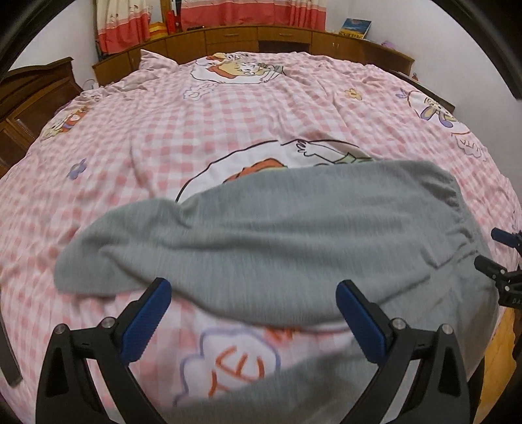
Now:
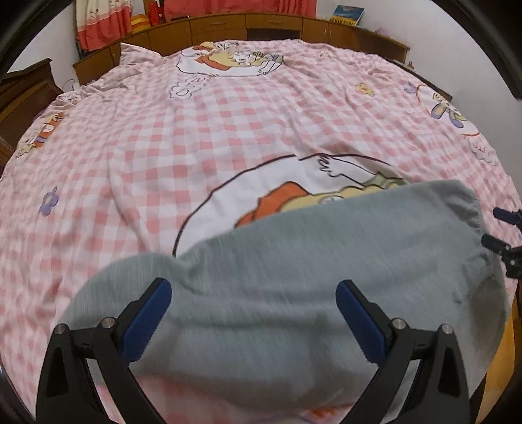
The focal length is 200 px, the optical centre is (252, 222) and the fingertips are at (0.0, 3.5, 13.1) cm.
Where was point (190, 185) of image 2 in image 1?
[194, 159]
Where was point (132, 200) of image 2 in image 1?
[148, 167]
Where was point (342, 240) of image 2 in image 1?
[304, 192]
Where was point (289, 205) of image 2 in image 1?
[265, 169]
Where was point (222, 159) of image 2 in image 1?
[220, 142]
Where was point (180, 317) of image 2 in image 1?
[172, 242]
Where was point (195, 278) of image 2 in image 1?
[188, 216]
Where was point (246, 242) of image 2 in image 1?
[229, 192]
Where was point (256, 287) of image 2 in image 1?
[232, 222]
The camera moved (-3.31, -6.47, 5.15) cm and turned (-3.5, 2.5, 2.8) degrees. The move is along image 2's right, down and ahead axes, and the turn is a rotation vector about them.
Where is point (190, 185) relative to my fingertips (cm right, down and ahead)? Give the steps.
Same point in image 1: (194, 159)
Lens distortion: too large to triangulate
Depth ≈ 22.1 cm
Right of the camera ≈ -7.2 cm
Down from the camera ≈ -4.3 cm
Offset = (right, down, depth) - fingertips = (-7.2, -4.3, 22.1) - (0.0, 3.5, 13.1) = (-7.2, -7.8, 9.0) cm
Between the fingers? no
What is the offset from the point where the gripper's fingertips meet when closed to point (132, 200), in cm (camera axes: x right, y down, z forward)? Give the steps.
Same point in image 1: (148, 167)
Lens distortion: too large to triangulate
Depth ≈ 20.1 cm
Right of the camera ≈ -13.9 cm
Down from the camera ≈ -2.6 cm
Offset = (right, down, depth) - fingertips = (-13.9, -2.6, 20.1) - (0.0, 3.5, 13.1) = (-13.9, -6.1, 7.0) cm
Between the fingers? no
